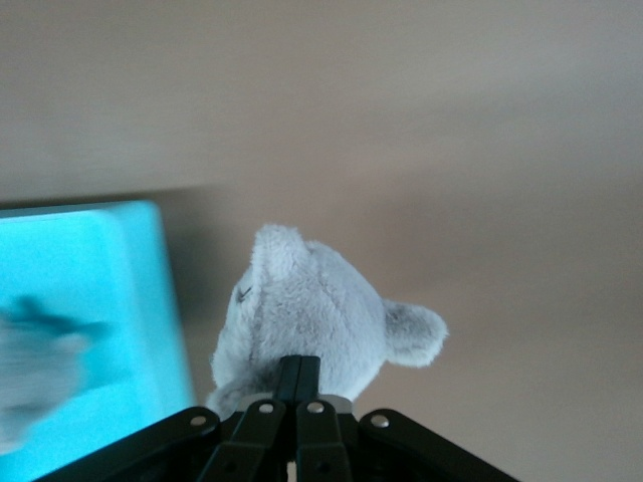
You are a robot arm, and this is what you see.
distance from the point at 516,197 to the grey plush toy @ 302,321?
30.1 cm
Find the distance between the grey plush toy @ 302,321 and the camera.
16.6 cm
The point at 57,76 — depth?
31.8 cm
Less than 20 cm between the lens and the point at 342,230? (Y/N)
N
